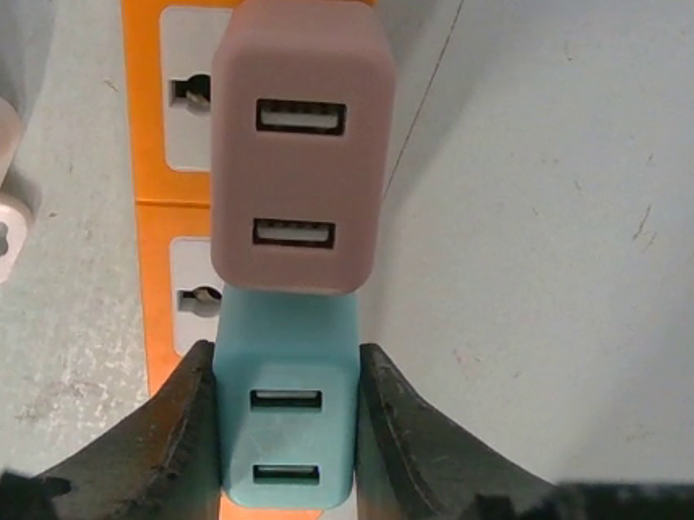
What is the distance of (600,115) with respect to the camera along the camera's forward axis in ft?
0.577

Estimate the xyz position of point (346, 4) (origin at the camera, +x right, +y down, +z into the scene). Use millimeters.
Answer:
(0, -41, 112)

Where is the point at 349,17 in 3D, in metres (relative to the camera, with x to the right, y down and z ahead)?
(0.000, -0.037, 0.106)

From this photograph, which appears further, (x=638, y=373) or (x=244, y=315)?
(x=638, y=373)

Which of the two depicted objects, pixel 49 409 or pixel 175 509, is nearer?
pixel 175 509

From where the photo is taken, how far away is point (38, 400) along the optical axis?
0.217 metres

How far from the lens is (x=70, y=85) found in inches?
6.63

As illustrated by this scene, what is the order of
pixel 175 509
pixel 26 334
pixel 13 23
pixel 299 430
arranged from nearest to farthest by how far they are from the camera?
1. pixel 175 509
2. pixel 299 430
3. pixel 13 23
4. pixel 26 334

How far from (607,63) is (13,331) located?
0.588ft

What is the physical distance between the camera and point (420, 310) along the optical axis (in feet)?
0.666

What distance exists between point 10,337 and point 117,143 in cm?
7.5

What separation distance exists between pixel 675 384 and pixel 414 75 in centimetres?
12.6

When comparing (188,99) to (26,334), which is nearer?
(188,99)

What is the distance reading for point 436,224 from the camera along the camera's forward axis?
18.9 cm

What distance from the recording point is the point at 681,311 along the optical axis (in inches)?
8.04

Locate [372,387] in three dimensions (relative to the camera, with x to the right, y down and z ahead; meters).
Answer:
(0.004, 0.021, 0.116)

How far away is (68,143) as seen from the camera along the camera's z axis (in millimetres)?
176

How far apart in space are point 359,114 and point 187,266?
2.95 inches

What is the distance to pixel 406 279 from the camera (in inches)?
7.78

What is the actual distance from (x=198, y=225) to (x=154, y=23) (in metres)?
0.043

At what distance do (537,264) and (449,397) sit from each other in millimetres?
51

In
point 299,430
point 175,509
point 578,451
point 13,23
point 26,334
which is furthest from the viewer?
point 578,451

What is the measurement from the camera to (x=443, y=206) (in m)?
0.187
